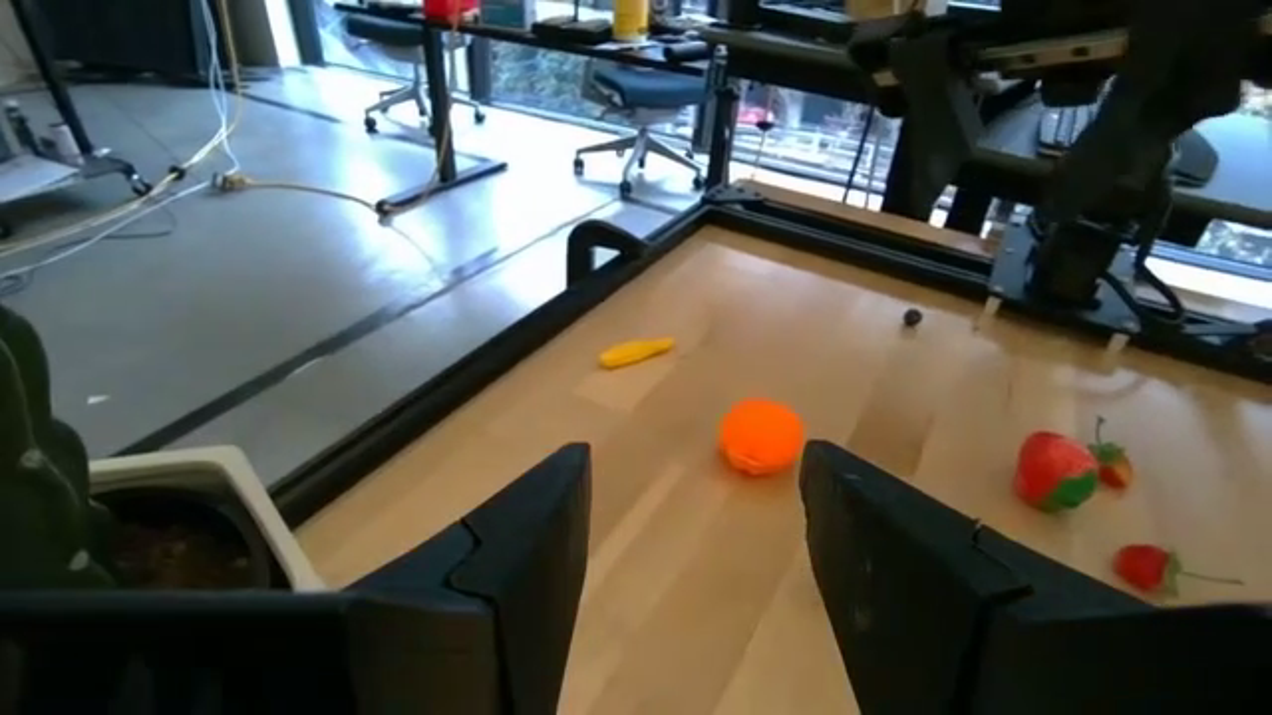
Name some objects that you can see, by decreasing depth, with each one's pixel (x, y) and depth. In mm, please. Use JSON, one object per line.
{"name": "office chair", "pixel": [402, 40], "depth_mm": 2820}
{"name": "office chair", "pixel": [648, 98], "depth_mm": 2779}
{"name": "red strawberry", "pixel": [1115, 469], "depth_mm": 415}
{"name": "orange ball", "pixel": [758, 437], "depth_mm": 402}
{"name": "red strawberry", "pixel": [1056, 471], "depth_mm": 383}
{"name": "red strawberry", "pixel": [1151, 569], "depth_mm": 349}
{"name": "potted cactus", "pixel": [199, 517], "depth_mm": 201}

